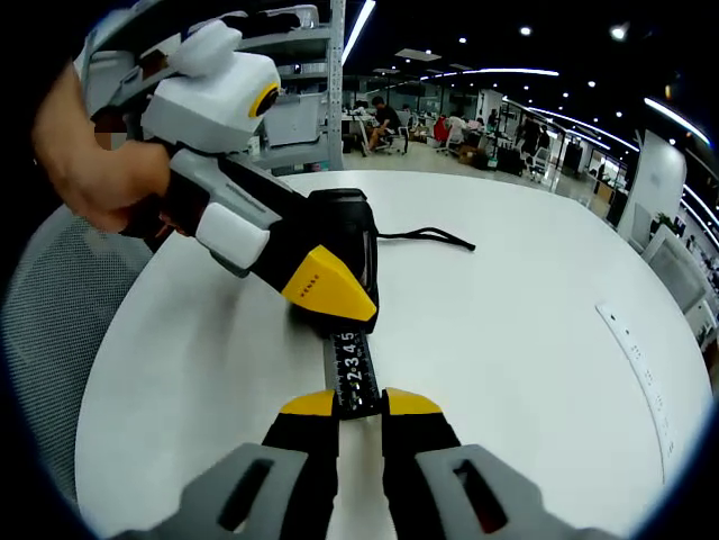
- proximity winner the blade located at x=356, y=377 vs pixel x=360, y=90: The blade located at x=356, y=377.
- measured depth of pixel x=371, y=93: 15 ft.
- pixel x=390, y=141 camera depth: 13 ft.
- est. distance pixel x=360, y=90 to the blade located at x=356, y=377: 20 ft.
- sensor-to-pixel x=413, y=144 distance: 15 ft.
